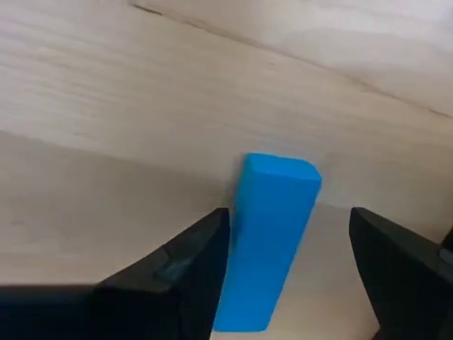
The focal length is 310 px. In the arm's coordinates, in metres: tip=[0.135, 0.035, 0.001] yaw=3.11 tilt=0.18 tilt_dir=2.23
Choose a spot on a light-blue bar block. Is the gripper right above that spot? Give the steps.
Light-blue bar block: pixel (279, 184)
Spot straight below the gripper: (296, 221)
Error right in the picture ≈ -0.006 m
Error up in the picture ≈ 0.015 m
Picture right, in the arm's axes = (cos(yaw), sin(yaw)) = (cos(3.11), sin(3.11)) = (-1.000, 0.032)
Picture up, in the arm's axes = (-sin(yaw), cos(yaw)) = (-0.032, -1.000)
Move = error right × picture right + error up × picture up = -0.006 × (-1.000, 0.032) + 0.015 × (-0.032, -1.000) = (0.006, -0.015) m
New position = tip + move = (0.135, 0.035) + (0.006, -0.015) = (0.141, 0.020) m
Distance to move = √(0.006² + (-0.015)²) = 0.016 m
Lined up (within 0.02 m)? 0.016 < 0.02, so yes
